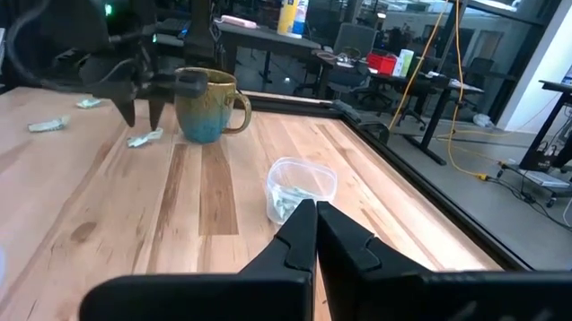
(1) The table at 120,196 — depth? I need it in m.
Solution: 0.351 meters
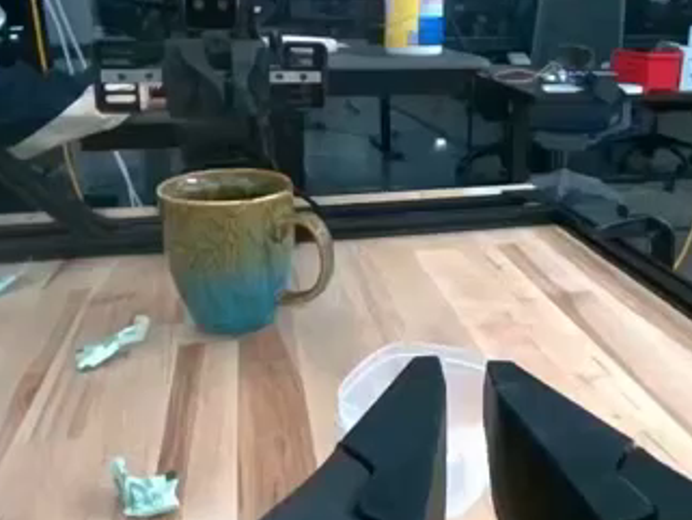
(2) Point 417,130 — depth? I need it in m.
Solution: 3.789 meters
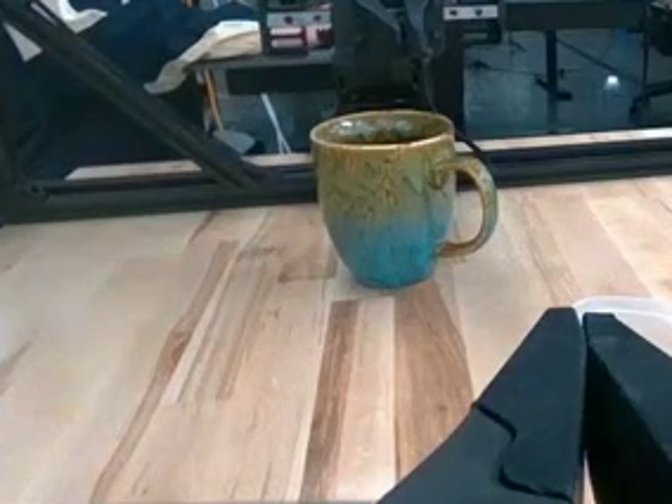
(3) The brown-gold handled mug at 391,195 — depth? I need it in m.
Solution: 0.516 meters
